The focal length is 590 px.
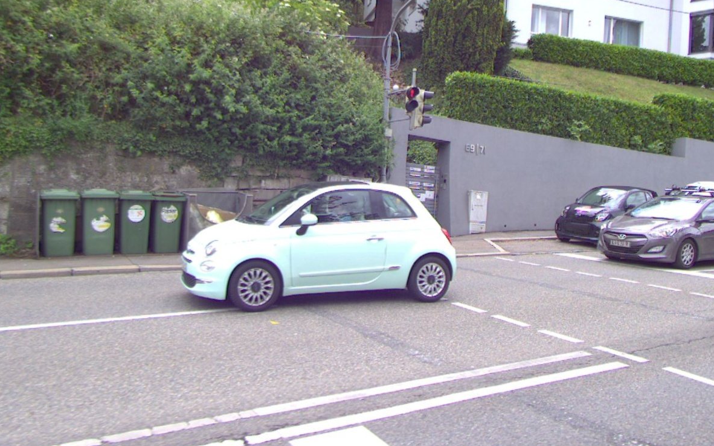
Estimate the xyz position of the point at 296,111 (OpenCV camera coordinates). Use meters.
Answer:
(-1.26, -2.24, 12.32)

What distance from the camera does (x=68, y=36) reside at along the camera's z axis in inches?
421

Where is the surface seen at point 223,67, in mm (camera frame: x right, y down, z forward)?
(-2547, -2853, 11142)

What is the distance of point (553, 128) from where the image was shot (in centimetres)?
1944

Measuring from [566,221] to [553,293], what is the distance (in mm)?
8065

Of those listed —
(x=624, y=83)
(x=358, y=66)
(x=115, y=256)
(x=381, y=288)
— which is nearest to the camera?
(x=381, y=288)

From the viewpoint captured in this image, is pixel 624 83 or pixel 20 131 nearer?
pixel 20 131

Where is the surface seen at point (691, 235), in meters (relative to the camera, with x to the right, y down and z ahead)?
(6.81, 0.23, 12.31)

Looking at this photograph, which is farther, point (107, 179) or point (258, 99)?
point (258, 99)

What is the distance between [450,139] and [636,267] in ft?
22.0

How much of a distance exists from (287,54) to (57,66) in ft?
15.5

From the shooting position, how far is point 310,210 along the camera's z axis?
7077 millimetres

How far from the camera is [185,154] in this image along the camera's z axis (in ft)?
36.9

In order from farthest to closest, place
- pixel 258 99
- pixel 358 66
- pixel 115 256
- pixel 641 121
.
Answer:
1. pixel 641 121
2. pixel 358 66
3. pixel 258 99
4. pixel 115 256

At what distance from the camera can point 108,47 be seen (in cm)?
1096

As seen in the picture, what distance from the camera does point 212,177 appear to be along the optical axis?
11563 mm

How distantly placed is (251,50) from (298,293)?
20.7ft

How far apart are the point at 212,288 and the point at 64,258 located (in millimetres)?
3652

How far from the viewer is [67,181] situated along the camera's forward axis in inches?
402

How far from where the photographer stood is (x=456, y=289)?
8225 millimetres

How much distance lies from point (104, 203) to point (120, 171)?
3.50 ft

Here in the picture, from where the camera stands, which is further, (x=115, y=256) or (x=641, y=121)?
(x=641, y=121)

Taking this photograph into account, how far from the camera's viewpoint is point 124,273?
28.6 feet
